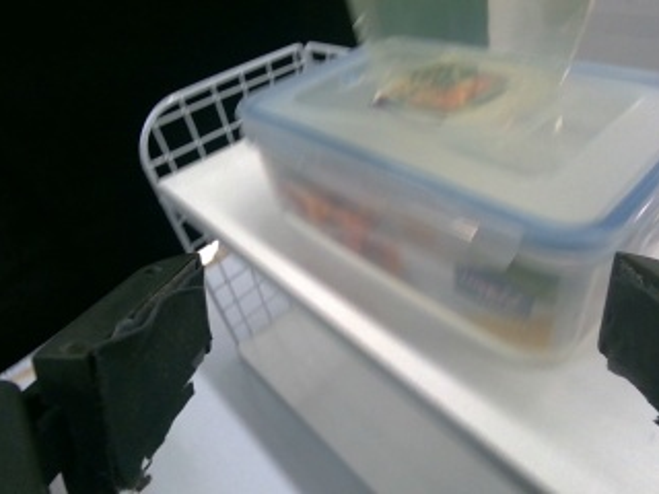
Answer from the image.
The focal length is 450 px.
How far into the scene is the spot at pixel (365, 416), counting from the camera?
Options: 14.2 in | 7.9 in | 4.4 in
14.2 in
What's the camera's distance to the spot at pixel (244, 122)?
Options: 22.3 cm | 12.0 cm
22.3 cm
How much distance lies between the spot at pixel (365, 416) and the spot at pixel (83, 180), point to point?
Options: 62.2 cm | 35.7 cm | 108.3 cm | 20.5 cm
108.3 cm
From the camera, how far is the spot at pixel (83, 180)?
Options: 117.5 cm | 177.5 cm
117.5 cm
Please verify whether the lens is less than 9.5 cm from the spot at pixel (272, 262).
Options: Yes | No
No
